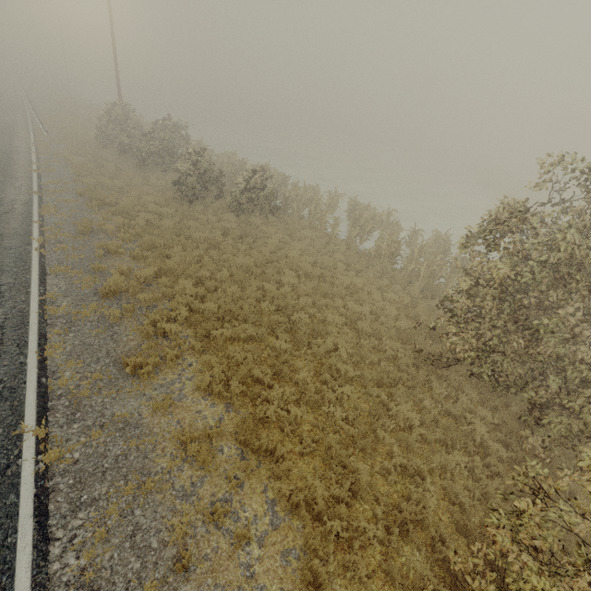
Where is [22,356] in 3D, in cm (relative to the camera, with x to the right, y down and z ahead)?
(-642, 145, 696)

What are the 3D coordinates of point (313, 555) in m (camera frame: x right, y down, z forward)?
(0.30, 4.36, 4.96)

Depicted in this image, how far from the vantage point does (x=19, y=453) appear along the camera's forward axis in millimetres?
5301

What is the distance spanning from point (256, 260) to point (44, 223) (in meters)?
9.19

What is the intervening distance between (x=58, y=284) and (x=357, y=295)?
1016 cm

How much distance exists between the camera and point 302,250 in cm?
1384

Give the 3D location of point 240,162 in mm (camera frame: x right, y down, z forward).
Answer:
(-4480, -10880, 24094)

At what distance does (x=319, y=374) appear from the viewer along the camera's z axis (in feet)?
27.2

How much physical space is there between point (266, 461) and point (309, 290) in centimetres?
644

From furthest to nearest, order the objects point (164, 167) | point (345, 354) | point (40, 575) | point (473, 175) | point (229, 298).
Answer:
point (473, 175), point (164, 167), point (229, 298), point (345, 354), point (40, 575)

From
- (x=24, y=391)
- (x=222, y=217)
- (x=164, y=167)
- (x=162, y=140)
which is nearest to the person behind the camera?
(x=24, y=391)

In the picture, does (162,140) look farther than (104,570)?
Yes

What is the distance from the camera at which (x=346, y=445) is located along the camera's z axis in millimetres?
6738

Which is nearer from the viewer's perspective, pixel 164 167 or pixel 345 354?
pixel 345 354

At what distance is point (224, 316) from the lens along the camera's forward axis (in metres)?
9.37

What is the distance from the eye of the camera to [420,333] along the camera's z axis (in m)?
10.4

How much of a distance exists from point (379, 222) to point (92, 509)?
59.9ft

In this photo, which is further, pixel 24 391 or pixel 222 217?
pixel 222 217

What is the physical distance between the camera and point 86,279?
9836 millimetres

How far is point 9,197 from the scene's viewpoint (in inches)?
548

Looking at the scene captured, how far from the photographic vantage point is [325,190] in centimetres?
2644
